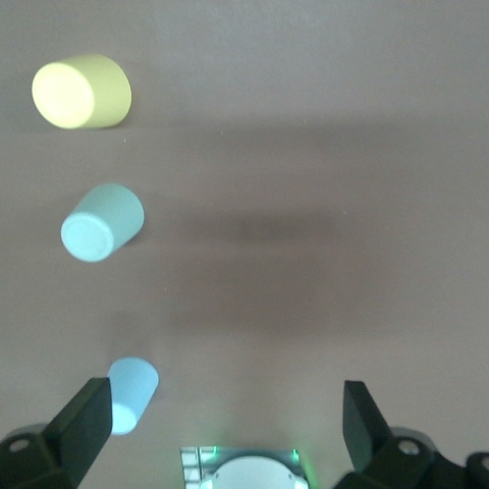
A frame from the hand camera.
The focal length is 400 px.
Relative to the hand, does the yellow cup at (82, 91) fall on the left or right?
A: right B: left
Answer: B
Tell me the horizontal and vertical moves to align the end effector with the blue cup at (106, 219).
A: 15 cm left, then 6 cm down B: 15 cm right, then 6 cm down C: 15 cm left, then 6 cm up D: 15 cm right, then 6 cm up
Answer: C
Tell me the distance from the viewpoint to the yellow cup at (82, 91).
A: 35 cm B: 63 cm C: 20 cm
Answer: A
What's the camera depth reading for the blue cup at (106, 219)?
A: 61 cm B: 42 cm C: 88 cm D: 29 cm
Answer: B
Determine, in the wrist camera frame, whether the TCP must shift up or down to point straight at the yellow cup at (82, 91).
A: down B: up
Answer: B
